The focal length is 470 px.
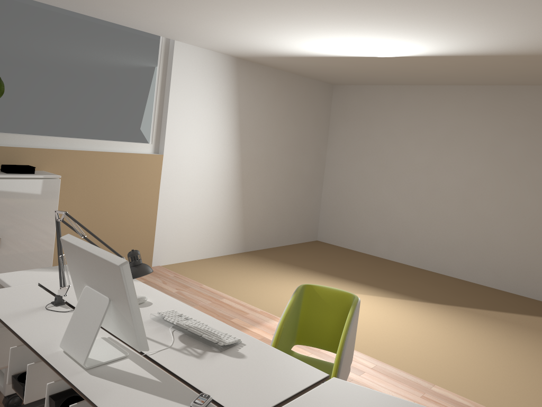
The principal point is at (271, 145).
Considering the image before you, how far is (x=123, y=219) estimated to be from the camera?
5.06m

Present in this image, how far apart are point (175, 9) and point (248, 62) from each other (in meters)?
2.35

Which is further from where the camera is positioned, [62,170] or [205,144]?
[205,144]

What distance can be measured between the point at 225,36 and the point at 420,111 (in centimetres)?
337

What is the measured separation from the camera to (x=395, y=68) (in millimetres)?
5659

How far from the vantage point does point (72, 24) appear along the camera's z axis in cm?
457

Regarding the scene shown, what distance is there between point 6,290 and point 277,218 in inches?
192

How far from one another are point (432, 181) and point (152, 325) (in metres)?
5.32

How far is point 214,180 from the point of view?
19.7ft

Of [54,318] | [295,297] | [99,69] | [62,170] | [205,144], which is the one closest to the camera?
[54,318]

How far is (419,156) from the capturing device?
22.3ft

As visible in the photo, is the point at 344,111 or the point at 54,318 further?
the point at 344,111

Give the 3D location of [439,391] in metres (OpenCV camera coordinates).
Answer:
(1.16, 1.69, 3.21)

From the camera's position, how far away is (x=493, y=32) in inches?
145

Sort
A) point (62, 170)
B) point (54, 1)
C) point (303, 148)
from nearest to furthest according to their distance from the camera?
point (54, 1) < point (62, 170) < point (303, 148)

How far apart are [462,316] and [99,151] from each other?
4.10 meters

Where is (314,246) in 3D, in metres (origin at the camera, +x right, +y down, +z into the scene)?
(0.69, 1.59, 7.37)

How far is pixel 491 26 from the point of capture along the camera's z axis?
11.5 feet

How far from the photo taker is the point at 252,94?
21.0ft

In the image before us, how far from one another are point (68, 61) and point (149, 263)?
2.39 m

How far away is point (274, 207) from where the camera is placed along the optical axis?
22.8 feet

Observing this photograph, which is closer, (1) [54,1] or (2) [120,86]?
(1) [54,1]

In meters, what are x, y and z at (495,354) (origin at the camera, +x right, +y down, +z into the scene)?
(1.89, 1.76, 3.93)
